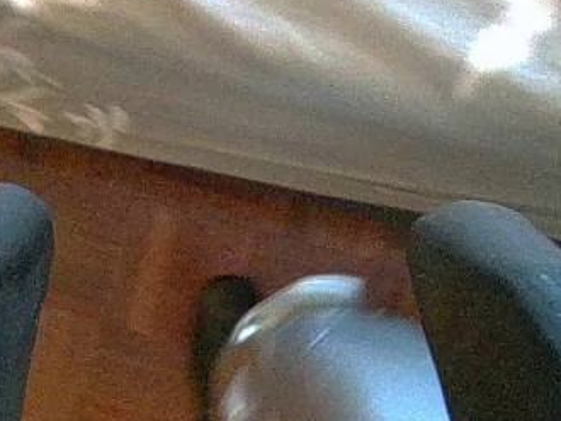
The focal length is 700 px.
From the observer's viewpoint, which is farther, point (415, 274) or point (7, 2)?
point (7, 2)

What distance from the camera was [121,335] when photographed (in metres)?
0.650

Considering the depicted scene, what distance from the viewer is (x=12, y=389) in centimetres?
7.8

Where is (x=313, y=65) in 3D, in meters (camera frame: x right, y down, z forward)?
(0.012, -0.055, 0.262)

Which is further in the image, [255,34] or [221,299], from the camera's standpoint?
[221,299]

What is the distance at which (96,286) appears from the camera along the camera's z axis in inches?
25.42

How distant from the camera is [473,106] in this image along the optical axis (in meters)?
0.263

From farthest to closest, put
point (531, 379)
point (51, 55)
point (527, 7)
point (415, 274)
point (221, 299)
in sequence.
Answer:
1. point (221, 299)
2. point (51, 55)
3. point (527, 7)
4. point (415, 274)
5. point (531, 379)

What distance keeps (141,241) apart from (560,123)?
45.7cm

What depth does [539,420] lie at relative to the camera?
7.5 centimetres

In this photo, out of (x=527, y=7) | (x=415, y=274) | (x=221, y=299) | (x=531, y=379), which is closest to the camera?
(x=531, y=379)

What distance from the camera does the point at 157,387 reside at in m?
0.662

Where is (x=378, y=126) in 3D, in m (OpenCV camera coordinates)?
(0.037, -0.033, 0.277)

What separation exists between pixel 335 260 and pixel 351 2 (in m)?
0.448

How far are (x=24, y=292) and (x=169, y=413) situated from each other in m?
0.619

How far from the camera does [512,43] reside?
25.0cm

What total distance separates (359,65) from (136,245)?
0.434 meters

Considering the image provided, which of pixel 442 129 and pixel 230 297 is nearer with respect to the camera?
pixel 442 129

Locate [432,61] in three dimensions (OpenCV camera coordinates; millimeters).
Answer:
(54, -54, 255)

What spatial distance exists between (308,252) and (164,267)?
14.2 centimetres

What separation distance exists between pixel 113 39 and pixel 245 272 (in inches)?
16.52

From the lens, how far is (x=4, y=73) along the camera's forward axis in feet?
1.041

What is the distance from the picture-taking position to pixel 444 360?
99mm
